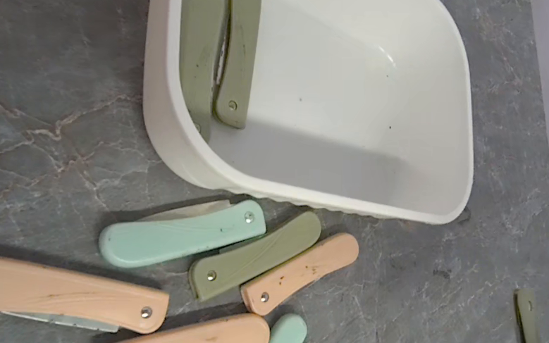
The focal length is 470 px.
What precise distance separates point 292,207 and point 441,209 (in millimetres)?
111

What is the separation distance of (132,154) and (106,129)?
1.8cm

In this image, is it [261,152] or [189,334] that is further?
[261,152]

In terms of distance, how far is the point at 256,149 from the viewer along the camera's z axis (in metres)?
0.320

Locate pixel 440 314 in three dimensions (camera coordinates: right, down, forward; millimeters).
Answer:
(149, 120, 402)

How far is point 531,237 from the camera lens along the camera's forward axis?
1.725ft

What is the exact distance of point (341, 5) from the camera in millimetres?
362

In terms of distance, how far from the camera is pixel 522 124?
1.829ft

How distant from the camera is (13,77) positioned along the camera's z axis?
245mm

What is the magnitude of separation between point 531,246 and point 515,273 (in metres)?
0.050

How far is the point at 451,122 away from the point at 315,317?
0.178m

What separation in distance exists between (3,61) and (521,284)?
50.2cm

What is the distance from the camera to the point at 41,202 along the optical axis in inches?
9.48

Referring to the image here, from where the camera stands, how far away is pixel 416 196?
363 mm

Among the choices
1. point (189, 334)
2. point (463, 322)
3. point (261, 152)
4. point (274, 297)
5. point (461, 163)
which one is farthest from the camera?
point (463, 322)

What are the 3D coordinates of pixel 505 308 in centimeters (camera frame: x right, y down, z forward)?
(24.5, 13.5, 47.0)

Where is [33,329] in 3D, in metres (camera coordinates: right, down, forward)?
(-0.109, 0.069, 0.229)

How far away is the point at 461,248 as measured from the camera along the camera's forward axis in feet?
1.438

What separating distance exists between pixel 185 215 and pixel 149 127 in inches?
1.97

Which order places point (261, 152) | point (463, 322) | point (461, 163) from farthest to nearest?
point (463, 322) > point (461, 163) > point (261, 152)

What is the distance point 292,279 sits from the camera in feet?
1.004

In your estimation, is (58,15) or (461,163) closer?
(58,15)

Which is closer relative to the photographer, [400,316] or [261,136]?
[261,136]
